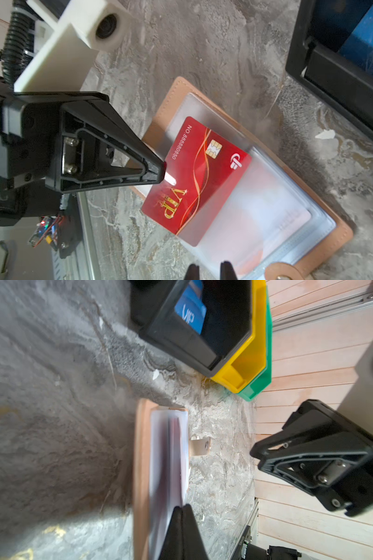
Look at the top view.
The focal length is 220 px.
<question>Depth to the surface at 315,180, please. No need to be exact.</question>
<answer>15 cm</answer>
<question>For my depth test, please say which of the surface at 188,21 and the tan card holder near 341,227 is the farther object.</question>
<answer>The surface at 188,21</answer>
